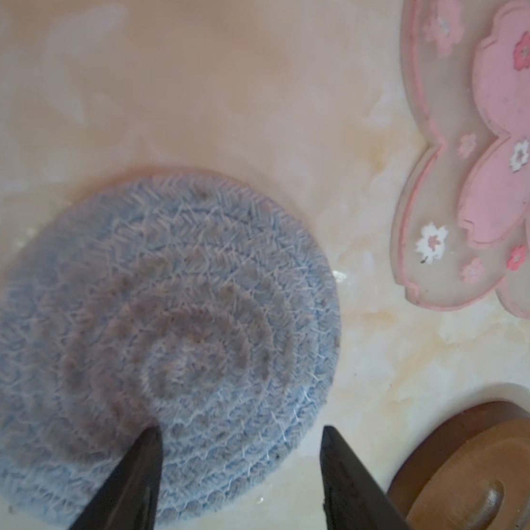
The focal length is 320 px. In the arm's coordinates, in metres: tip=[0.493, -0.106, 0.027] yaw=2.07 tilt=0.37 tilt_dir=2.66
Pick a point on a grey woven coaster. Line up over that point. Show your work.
Grey woven coaster: pixel (156, 325)
Going straight down, the gripper lands at: (229, 422)
Offset right in the image ≈ -0.020 m
Offset up in the image ≈ 0.034 m
Image right, in the arm's axes = (cos(yaw), sin(yaw)) = (cos(2.07), sin(2.07)) = (-0.479, 0.878)
Image up, in the arm's axes = (-sin(yaw), cos(yaw)) = (-0.878, -0.479)
Move = offset right · image right + offset up · image up = -0.020 · (-0.479, 0.878) + 0.034 · (-0.878, -0.479) = (-0.020, -0.034) m
New position = tip + move = (0.493, -0.106) + (-0.020, -0.034) = (0.473, -0.140) m
Distance to move = √((-0.020)² + (-0.034)²) = 0.039 m
Lined up already (within 0.02 m)? 0.039 ≥ 0.02, so no
